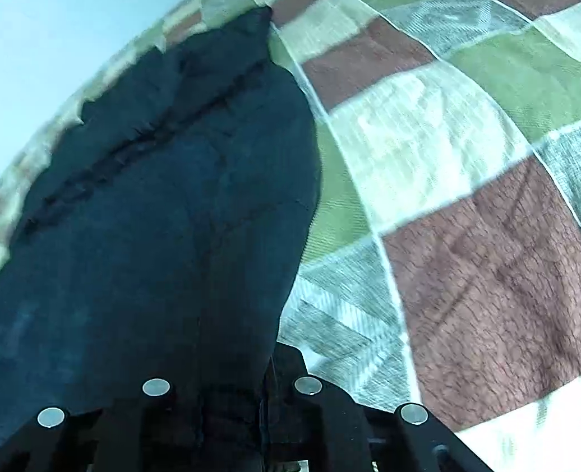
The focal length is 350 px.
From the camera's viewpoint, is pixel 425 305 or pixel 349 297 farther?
pixel 349 297

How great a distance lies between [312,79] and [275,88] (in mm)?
36

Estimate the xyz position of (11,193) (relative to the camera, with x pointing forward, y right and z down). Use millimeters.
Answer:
(733, -778, -124)

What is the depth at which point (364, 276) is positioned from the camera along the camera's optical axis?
0.167 metres

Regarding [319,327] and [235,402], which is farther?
[319,327]

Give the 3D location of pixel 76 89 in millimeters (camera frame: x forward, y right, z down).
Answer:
(827, -630, -451)

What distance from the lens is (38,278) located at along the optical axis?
0.298 m

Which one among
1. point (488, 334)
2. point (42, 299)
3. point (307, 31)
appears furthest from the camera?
point (307, 31)

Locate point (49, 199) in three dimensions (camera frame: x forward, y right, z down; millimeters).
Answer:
(373, -315, -50)

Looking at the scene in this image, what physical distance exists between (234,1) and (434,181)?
1.745 feet

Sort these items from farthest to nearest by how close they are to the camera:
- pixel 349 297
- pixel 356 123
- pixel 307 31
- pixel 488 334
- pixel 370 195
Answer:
pixel 307 31
pixel 356 123
pixel 370 195
pixel 349 297
pixel 488 334

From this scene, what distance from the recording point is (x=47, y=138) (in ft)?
2.423

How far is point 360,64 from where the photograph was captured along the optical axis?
252mm

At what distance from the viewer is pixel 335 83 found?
0.255m

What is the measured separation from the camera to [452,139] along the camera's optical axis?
0.177 meters

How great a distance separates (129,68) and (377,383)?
0.599 meters

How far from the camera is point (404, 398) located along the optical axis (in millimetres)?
128

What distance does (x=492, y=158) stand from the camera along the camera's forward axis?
16.0 cm

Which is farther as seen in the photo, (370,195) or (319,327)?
(370,195)

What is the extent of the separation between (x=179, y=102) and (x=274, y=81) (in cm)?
11.8

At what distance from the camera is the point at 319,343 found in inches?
6.29

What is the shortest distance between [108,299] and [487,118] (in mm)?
286

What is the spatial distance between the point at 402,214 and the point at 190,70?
311 millimetres
